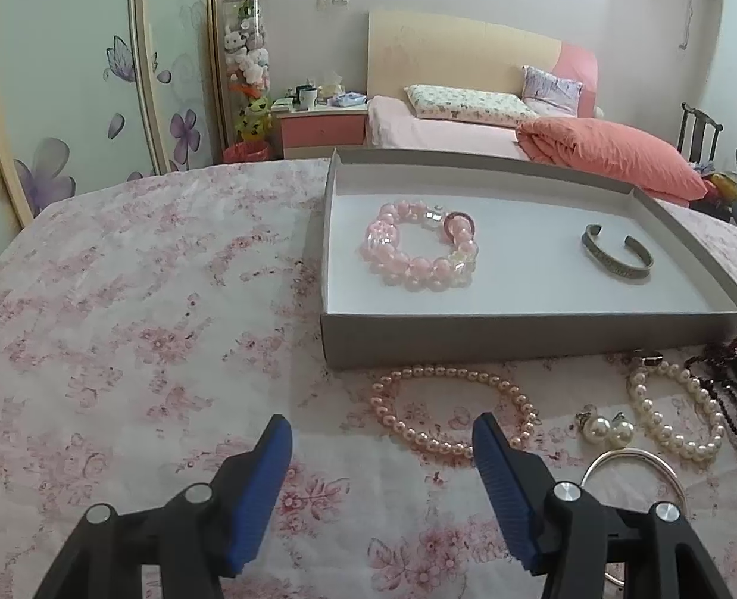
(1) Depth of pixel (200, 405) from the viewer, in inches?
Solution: Roughly 5.9 in.
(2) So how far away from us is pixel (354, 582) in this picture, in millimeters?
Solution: Roughly 97 mm.
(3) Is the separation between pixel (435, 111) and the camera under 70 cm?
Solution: Nope.
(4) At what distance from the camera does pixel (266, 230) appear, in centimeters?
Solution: Roughly 25.9 cm.
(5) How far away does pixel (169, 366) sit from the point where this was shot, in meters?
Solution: Roughly 0.165 m.
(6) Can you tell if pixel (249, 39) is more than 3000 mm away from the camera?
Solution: Nope.
